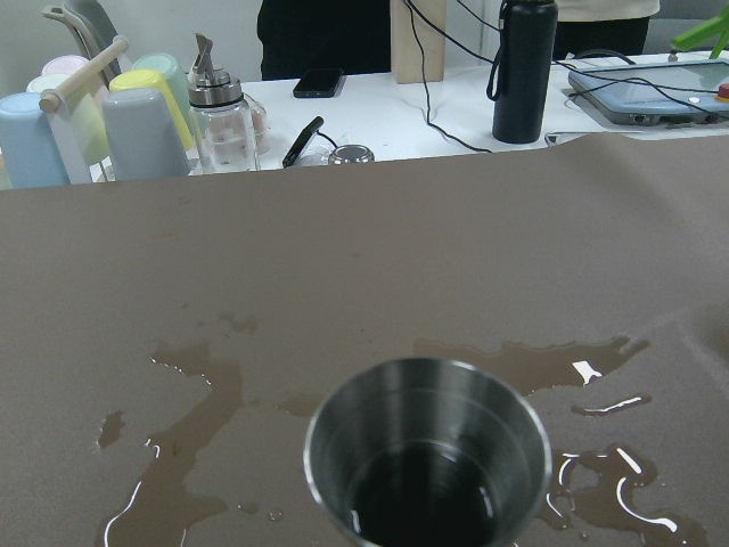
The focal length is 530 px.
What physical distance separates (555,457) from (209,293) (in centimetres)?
22.5

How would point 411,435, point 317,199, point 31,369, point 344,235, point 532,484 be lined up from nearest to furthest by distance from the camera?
1. point 532,484
2. point 411,435
3. point 31,369
4. point 344,235
5. point 317,199

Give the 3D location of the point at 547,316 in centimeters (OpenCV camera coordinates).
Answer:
(10.6, 2.3, 30.9)

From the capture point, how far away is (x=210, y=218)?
0.42 metres

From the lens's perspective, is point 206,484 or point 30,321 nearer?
point 206,484

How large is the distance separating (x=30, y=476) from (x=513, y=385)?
0.752 feet

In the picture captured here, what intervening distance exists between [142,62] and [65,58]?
102mm

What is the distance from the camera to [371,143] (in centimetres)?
80.9

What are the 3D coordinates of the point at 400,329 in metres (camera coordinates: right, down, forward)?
(0.020, 0.031, 0.305)

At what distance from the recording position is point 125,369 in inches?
11.36

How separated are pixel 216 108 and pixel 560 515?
447 mm

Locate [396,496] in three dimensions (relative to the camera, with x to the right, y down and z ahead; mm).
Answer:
(8, 56, 136)

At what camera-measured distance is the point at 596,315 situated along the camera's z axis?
0.31 meters

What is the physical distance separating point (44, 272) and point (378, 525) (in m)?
0.33

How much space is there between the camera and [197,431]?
0.830ft

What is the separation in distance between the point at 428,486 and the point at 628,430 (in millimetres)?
151

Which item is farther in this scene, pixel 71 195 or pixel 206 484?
pixel 71 195

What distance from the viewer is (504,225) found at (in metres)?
0.39

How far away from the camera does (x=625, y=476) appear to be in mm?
224

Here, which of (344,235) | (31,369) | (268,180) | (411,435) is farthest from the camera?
(268,180)

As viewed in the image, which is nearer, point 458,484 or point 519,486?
point 519,486

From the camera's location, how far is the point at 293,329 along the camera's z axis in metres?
0.31

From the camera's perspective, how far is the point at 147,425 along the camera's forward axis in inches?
10.11
